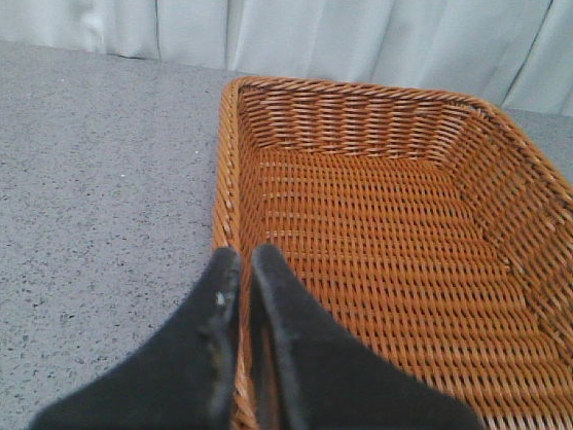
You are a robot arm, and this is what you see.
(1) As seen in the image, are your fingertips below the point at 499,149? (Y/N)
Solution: Y
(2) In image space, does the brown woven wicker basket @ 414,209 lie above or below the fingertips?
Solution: above
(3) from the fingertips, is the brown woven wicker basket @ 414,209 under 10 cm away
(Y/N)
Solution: N
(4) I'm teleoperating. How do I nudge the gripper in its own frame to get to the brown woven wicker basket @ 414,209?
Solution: 13.7 cm right / 10.3 cm down / 26.2 cm forward
